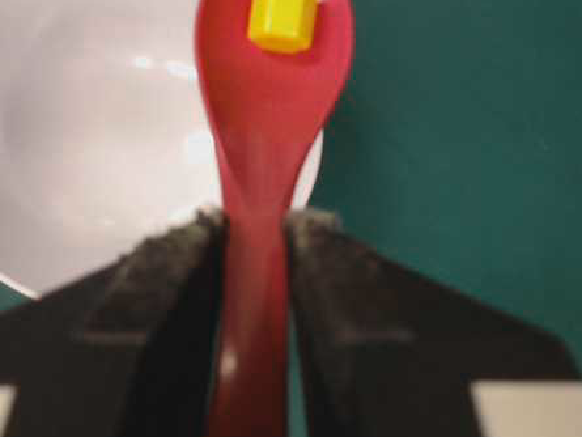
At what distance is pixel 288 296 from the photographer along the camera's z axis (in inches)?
5.52

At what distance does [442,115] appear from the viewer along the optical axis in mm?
416

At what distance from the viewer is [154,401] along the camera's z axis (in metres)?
0.099

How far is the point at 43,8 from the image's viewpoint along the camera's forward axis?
13.48 inches

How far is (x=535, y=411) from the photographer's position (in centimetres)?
7.7

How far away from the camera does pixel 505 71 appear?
428mm

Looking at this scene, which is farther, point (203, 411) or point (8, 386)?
point (203, 411)

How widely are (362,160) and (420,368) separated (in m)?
0.324

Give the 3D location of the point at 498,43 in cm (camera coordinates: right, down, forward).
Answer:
(10.5, -8.8, 43.1)

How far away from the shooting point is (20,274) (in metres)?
0.306

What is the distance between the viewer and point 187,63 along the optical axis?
0.374m

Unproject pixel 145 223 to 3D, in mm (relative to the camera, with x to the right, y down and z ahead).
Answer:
(-62, 2, 361)

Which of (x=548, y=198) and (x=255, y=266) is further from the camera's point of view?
(x=548, y=198)

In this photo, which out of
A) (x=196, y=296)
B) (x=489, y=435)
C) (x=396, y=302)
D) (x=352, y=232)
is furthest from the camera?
(x=352, y=232)

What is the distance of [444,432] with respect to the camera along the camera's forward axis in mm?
78

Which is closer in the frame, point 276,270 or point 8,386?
point 8,386

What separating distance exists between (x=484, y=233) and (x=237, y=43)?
0.270 m

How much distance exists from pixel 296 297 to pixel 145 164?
0.821ft

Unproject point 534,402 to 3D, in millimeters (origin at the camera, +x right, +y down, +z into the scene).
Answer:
(22, 17, 77)

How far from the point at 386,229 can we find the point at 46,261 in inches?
6.18

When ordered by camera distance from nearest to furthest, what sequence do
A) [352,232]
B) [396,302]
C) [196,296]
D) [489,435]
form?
[489,435], [396,302], [196,296], [352,232]

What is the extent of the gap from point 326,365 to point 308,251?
3.0 cm

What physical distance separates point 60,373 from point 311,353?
37 millimetres
